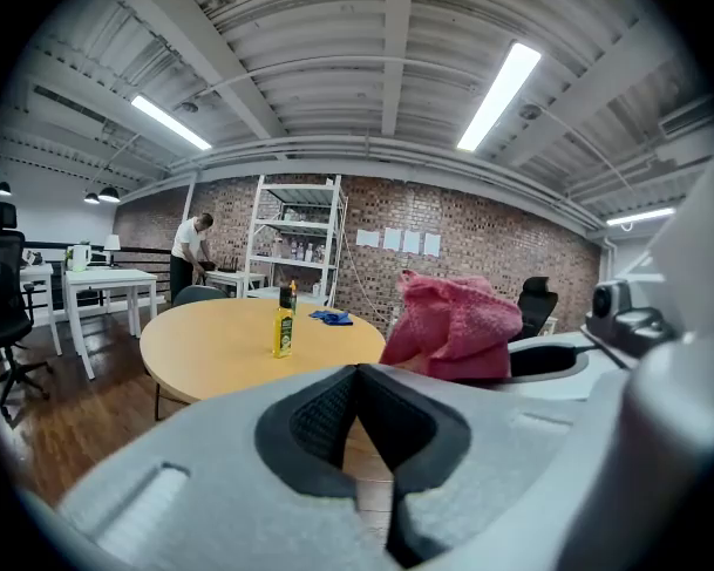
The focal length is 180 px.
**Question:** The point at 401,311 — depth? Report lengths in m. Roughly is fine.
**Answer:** 2.4 metres.

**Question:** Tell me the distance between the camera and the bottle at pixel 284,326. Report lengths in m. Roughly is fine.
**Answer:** 0.5 metres.

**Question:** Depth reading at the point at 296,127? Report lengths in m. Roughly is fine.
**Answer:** 2.0 metres.

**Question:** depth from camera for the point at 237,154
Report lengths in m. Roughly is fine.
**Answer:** 2.0 metres.

